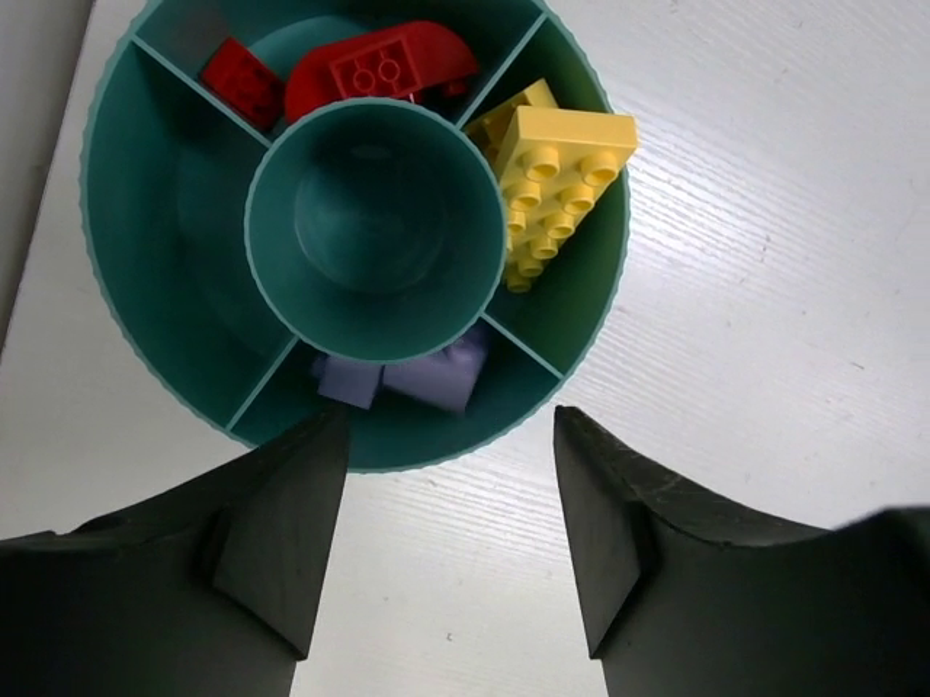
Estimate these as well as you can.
(1) what's the side-to-side gap from the fingers to the yellow brick located at x=560, y=159
Solution: right 30 mm
(2) I'm aiming for the teal bowl located at x=172, y=167: left or right from here?
Solution: left
(3) How much more must the gripper move forward for its fingers to be level with the yellow brick located at x=560, y=159?
Solution: 51 mm
